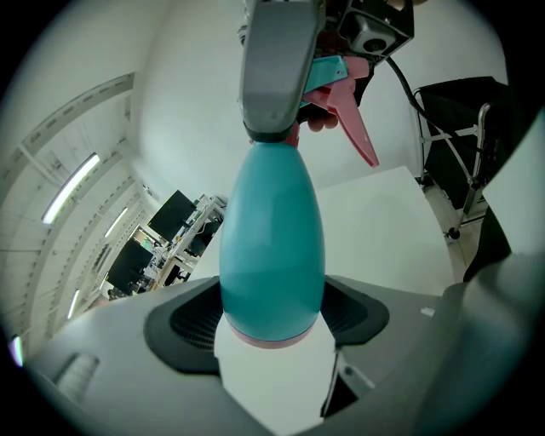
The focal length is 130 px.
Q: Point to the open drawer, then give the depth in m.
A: I can't spot any open drawer.
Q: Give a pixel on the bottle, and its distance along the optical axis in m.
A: column 272, row 248, 0.06 meters
